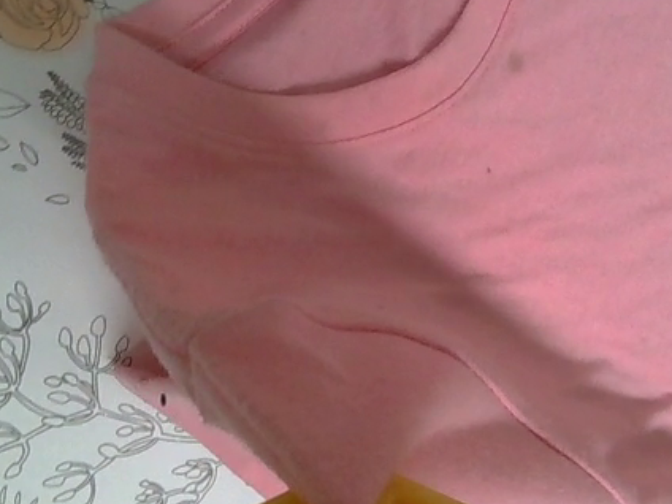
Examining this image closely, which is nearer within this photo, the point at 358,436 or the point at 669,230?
the point at 358,436

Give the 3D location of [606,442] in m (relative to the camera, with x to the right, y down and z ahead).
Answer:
(0.111, 0.078, 0.246)

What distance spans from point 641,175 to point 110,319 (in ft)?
0.68

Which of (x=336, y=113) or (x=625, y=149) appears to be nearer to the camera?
(x=336, y=113)

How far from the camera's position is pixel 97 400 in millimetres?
182

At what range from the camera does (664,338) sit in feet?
0.84

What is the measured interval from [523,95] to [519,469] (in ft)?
0.46

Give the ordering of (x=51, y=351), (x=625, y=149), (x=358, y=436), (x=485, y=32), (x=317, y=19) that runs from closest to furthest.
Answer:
(x=358, y=436), (x=51, y=351), (x=317, y=19), (x=485, y=32), (x=625, y=149)

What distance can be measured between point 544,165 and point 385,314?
0.276 feet

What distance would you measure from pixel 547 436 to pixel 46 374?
7.04 inches

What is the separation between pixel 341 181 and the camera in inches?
8.01

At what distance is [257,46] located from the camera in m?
0.19

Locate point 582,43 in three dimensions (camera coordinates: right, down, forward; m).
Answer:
(0.094, -0.079, 0.236)

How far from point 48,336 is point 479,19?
0.572 feet

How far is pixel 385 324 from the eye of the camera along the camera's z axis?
0.21m

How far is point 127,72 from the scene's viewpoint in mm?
178

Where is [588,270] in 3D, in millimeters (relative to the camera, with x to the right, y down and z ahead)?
(99, 7, 240)

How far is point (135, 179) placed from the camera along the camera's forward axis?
7.13 inches

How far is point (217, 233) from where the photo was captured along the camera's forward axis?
188 mm

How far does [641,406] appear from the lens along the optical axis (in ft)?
0.83

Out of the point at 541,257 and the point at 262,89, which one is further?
the point at 541,257

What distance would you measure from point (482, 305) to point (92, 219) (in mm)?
135

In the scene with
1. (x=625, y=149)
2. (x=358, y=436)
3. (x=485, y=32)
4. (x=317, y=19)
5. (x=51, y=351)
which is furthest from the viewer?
(x=625, y=149)
